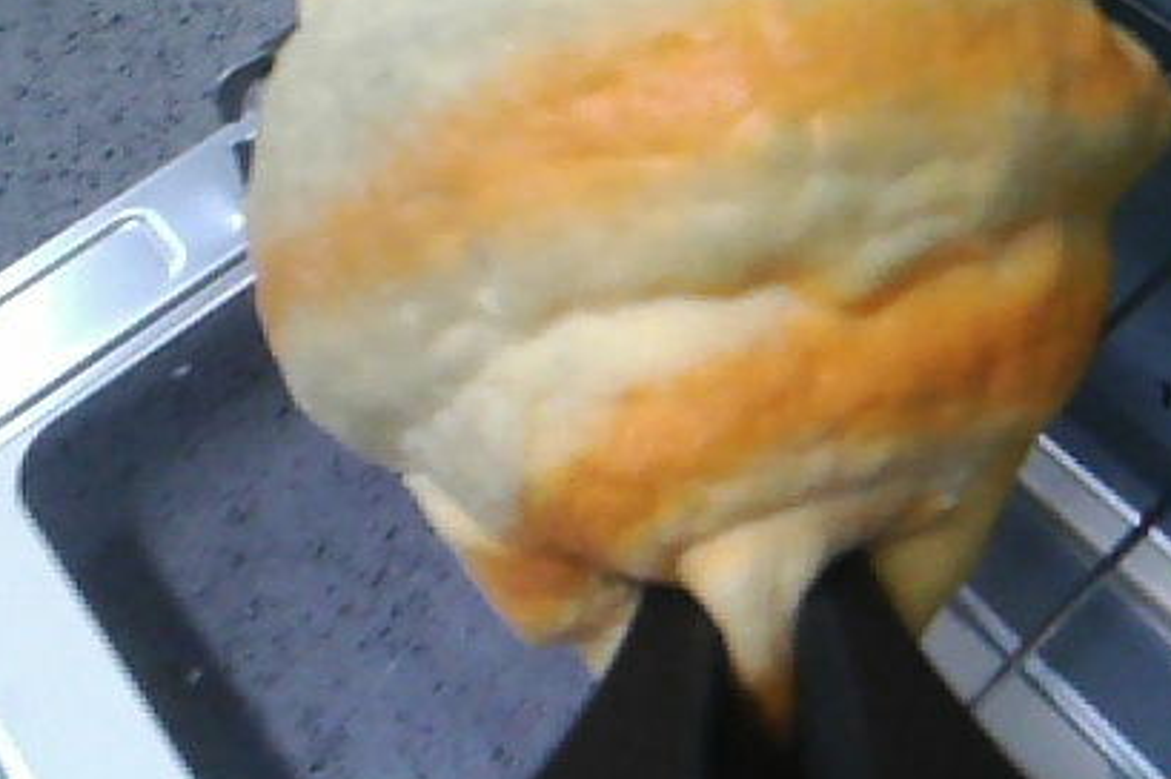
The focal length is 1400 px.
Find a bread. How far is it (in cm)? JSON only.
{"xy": [705, 136], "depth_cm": 9.9}
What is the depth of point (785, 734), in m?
0.097
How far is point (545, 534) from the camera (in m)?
0.103
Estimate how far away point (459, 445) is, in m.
0.106
